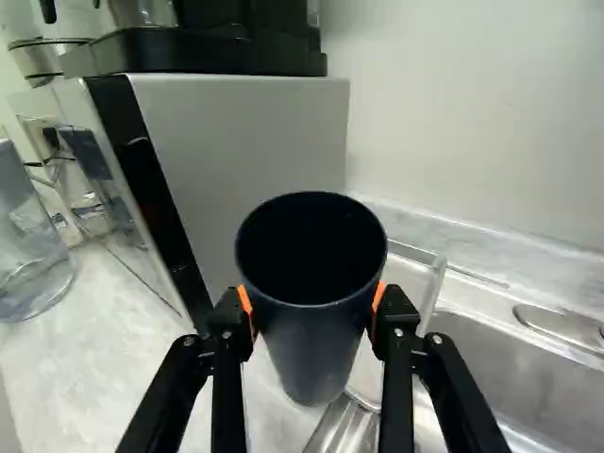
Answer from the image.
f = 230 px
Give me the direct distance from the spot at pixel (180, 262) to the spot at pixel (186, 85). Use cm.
16.0 cm
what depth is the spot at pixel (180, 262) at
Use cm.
22.8 cm
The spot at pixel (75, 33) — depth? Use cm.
29.0 cm
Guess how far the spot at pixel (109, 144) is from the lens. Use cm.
15.7 cm
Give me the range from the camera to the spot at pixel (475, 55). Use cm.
32.6 cm
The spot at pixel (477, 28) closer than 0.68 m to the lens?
yes
